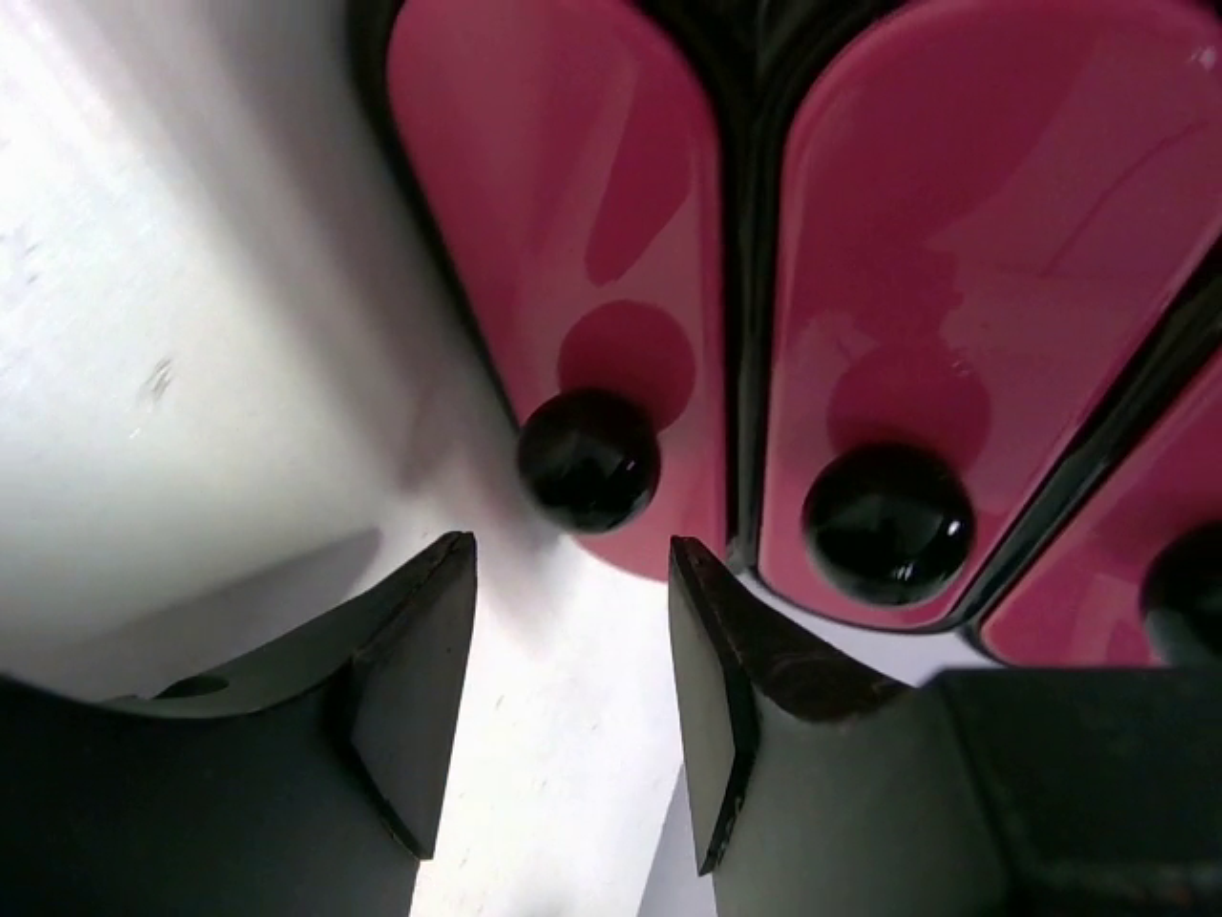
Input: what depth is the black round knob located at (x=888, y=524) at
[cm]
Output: 13.1 cm
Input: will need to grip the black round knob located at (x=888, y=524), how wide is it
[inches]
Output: 1.2 in
